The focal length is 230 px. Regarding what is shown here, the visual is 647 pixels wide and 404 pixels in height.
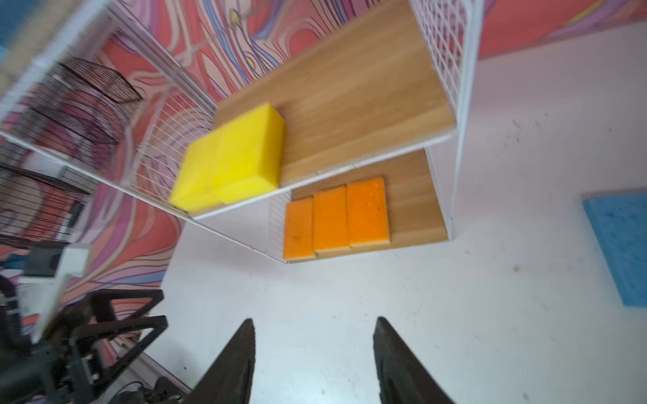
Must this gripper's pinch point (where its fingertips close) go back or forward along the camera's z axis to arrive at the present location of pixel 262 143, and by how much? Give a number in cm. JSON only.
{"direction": "forward", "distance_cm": 11.6}

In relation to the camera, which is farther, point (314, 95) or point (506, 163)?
point (506, 163)

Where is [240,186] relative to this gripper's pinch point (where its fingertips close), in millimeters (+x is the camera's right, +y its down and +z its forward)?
(-65, -64, 118)

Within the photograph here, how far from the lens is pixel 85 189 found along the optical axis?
46.0 centimetres

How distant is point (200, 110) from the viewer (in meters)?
0.817

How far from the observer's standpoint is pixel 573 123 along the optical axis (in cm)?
34.0

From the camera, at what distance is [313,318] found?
1.347 ft

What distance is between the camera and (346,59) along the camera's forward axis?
0.246m

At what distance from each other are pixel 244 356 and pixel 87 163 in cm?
72.1

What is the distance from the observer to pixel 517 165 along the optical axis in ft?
1.155

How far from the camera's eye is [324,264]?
0.439 metres

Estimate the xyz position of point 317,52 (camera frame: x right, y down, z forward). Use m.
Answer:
(0.008, -0.173, 0.282)

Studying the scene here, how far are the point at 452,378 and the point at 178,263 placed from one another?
2.215 ft

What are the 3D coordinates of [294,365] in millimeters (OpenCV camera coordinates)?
(-29, 269, 394)

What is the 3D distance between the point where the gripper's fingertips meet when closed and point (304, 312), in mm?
358

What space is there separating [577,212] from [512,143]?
12.6 cm

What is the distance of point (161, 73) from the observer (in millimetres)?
695

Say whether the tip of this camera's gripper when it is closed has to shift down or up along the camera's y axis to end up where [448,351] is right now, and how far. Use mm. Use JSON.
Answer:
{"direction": "down", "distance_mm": 141}

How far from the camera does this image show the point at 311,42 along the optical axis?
554mm

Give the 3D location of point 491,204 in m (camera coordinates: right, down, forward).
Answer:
(0.279, 0.005, 0.348)

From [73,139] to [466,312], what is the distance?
848 mm

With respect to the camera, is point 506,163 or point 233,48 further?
point 233,48

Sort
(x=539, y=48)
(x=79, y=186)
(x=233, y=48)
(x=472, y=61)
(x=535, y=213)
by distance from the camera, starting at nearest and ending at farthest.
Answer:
(x=472, y=61) < (x=535, y=213) < (x=539, y=48) < (x=79, y=186) < (x=233, y=48)

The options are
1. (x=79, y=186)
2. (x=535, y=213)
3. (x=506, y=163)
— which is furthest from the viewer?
(x=79, y=186)

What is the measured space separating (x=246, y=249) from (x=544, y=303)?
1.708 ft

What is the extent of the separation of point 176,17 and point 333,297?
2.408 feet
